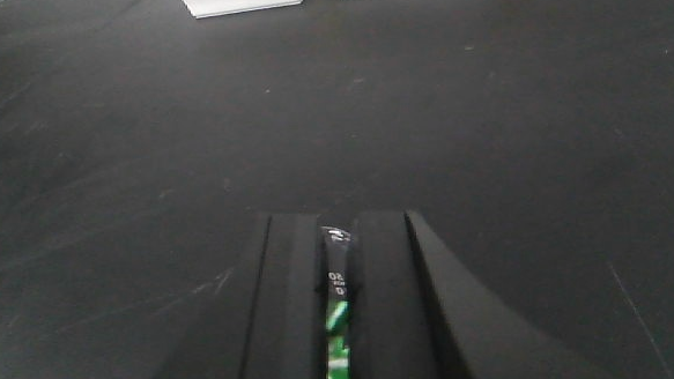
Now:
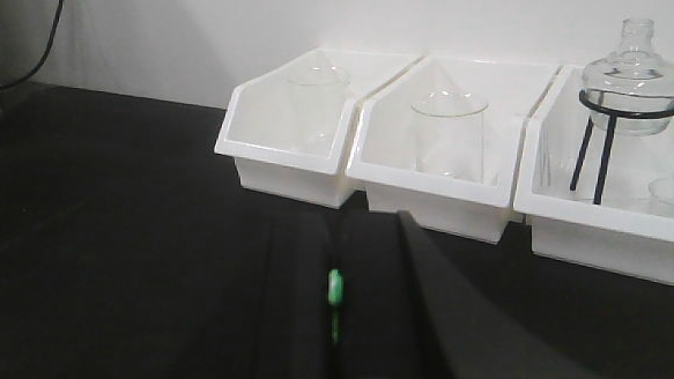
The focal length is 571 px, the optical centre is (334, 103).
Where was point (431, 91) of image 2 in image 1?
out of view
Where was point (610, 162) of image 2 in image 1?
out of view
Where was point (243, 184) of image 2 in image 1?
[195, 13]
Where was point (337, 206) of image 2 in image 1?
[297, 0]
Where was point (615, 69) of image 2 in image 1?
out of view
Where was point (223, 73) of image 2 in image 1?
out of view
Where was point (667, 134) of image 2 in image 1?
out of view
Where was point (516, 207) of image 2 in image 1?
out of view
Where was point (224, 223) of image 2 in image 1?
[179, 53]
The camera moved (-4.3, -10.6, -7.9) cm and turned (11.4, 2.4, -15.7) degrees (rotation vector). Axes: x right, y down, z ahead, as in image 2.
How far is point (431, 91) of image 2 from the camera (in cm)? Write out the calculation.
Same point in image 1: out of view, so can't triangulate
Depth ≈ 65.7 cm
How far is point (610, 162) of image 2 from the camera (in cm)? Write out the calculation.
Same point in image 1: out of view, so can't triangulate
Depth ≈ 49.6 cm
